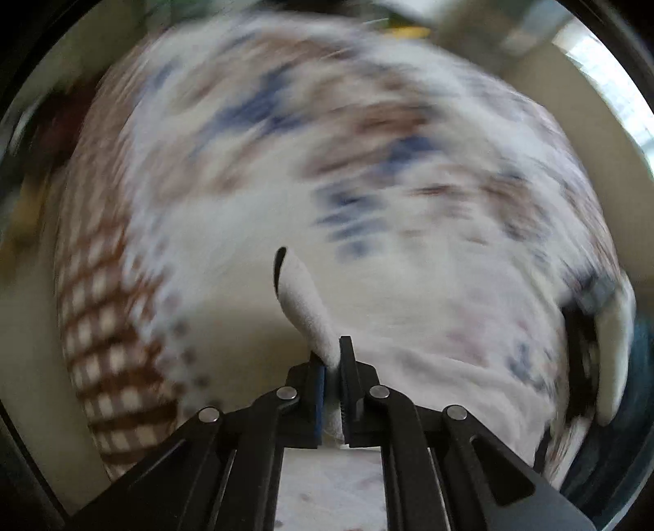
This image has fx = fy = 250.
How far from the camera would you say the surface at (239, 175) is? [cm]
In camera coordinates, the surface at (239, 175) has a depth of 18.4 cm.
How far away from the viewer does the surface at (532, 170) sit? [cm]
The surface at (532, 170) appears at a camera distance of 38.9 cm.
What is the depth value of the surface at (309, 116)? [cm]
In this image, the depth of the surface at (309, 116) is roughly 22.2 cm.
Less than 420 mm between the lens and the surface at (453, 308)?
Yep
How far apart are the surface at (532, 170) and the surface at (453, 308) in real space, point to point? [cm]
The estimated distance from the surface at (453, 308) to the surface at (532, 170) is 46.0 cm.
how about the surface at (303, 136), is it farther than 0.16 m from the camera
Yep
